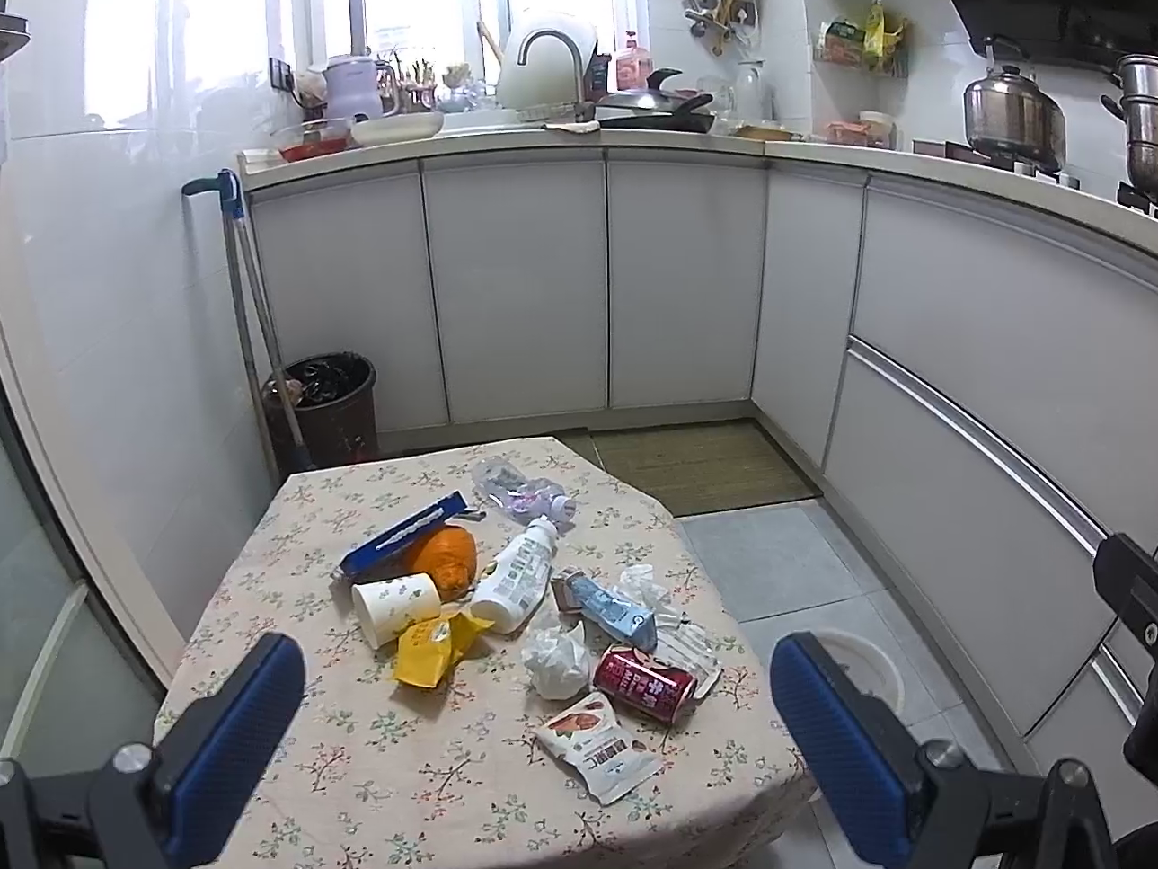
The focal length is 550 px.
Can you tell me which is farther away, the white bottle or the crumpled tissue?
The white bottle.
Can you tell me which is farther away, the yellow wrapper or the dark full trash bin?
The dark full trash bin.
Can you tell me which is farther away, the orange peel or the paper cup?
The orange peel.
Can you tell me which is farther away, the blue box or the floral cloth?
The blue box.
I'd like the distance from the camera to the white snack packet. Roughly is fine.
17 inches.
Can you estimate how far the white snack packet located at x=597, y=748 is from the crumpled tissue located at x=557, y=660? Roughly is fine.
3 inches.
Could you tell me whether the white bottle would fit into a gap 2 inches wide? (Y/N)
N.
